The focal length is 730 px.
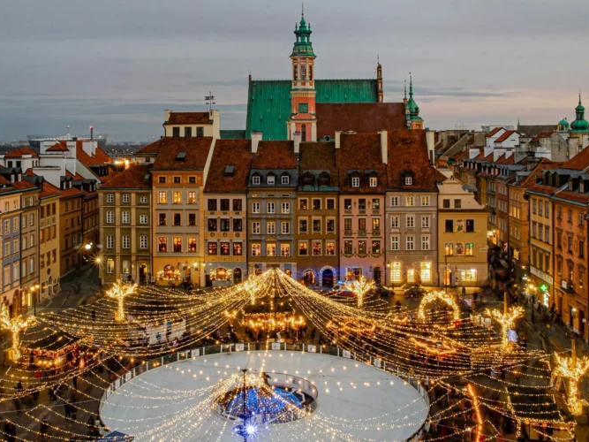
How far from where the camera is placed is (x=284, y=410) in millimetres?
32937

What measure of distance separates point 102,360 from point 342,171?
106ft

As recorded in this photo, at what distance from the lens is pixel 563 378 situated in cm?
3784

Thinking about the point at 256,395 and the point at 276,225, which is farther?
the point at 276,225

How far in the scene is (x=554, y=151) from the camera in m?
75.9

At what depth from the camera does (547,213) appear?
55.5 metres

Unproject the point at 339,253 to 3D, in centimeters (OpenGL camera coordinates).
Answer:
(393, -282, -6431)

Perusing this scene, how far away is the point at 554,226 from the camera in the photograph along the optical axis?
53.7 metres

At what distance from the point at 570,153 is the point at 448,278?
18.3m

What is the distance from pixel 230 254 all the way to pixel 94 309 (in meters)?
14.6

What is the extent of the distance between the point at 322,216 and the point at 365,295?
8823 millimetres

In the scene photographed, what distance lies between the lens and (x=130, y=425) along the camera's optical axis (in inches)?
1245

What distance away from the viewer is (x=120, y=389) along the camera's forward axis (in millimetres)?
36008

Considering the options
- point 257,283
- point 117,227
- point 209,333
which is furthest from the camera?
point 117,227

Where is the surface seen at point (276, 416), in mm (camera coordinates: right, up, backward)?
(-782, -8629, -32366)

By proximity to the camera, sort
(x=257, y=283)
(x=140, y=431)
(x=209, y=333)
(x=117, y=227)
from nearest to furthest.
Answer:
(x=140, y=431)
(x=209, y=333)
(x=257, y=283)
(x=117, y=227)

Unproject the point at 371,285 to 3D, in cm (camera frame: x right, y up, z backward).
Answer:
(595, -503, -5708)

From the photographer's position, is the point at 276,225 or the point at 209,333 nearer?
the point at 209,333

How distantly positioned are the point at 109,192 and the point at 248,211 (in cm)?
1269

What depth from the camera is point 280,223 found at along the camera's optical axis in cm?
6461

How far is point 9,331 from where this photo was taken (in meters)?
49.3

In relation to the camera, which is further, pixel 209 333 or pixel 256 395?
pixel 209 333

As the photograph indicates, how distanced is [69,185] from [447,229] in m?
35.9
